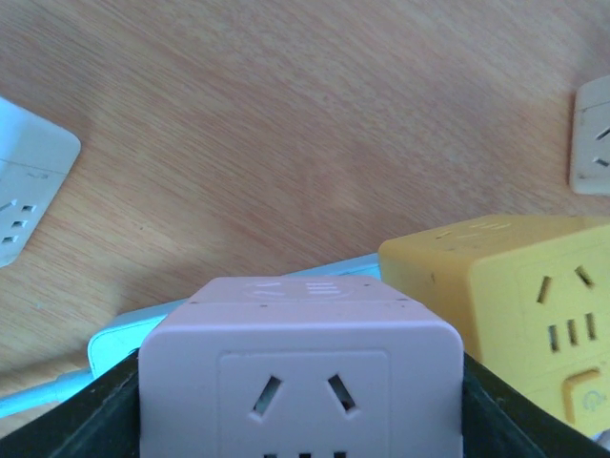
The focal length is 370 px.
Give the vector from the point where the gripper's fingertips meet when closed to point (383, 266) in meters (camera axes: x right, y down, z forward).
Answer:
(0.032, -0.018, 0.055)

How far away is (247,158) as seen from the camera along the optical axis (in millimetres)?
167

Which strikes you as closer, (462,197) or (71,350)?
(71,350)

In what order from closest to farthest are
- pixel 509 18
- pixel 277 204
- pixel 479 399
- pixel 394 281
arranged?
pixel 479 399, pixel 394 281, pixel 277 204, pixel 509 18

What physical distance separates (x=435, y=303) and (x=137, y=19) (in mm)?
161

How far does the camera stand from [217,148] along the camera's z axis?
0.538ft

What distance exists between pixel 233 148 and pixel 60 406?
0.122 meters

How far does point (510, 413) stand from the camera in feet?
0.201

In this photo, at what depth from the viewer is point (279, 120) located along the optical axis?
0.554ft

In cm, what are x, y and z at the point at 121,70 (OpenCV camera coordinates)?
(-7.6, -6.5, 15.5)

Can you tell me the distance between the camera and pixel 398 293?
0.101 metres

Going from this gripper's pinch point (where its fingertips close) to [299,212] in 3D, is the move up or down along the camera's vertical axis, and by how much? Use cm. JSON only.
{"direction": "up", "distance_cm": 4.0}

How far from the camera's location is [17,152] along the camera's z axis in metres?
0.108

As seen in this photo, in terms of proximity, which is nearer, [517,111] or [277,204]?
[277,204]

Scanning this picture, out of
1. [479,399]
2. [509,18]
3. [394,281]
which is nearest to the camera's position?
[479,399]

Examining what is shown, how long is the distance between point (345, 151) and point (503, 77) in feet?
0.311

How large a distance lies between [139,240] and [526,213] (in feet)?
0.632

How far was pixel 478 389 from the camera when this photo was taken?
0.224ft

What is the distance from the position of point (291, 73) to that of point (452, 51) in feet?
0.274

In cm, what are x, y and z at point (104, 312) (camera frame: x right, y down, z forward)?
(-8.4, 3.7, 15.7)

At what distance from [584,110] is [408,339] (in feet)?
0.627

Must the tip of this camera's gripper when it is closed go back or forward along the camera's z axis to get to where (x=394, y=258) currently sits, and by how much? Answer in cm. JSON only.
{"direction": "forward", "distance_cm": 4.6}

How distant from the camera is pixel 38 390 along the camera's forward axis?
5.50 inches

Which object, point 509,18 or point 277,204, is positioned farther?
point 509,18

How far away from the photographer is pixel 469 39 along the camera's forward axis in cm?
18.6

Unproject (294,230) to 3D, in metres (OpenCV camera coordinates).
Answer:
(-0.003, 0.002, 0.172)

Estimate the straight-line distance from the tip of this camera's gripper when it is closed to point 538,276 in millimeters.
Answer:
67
